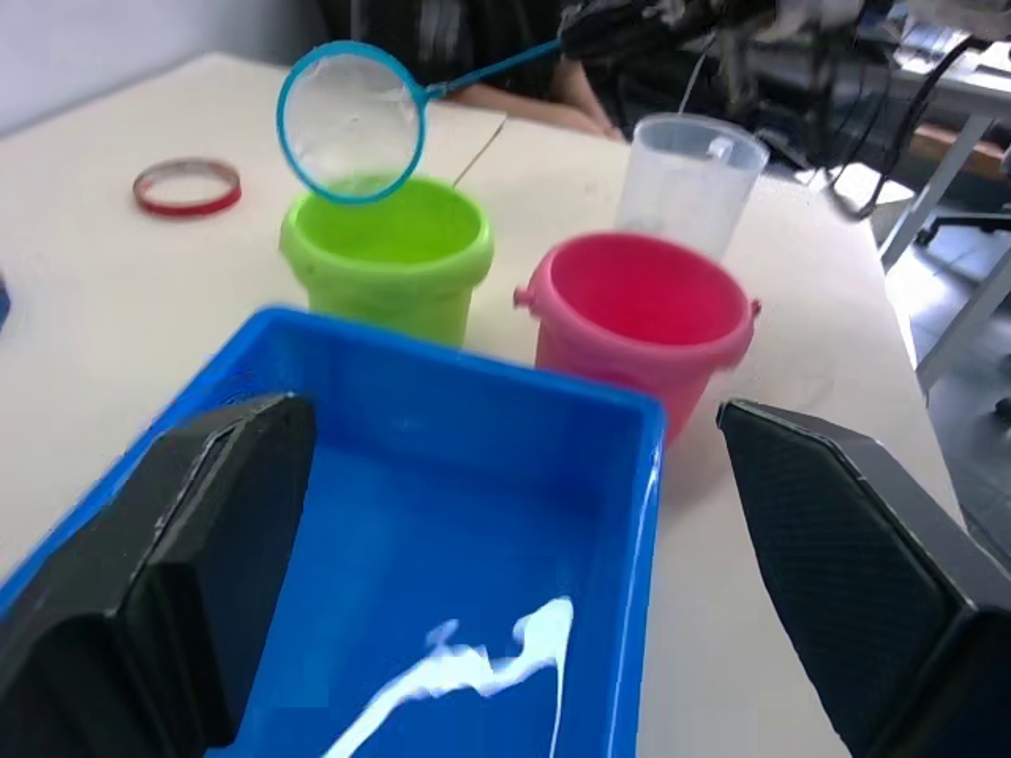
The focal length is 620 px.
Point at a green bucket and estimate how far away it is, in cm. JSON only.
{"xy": [381, 280], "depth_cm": 31.6}
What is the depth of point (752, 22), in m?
0.320
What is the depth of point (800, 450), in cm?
7.9
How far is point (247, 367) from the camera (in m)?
0.282
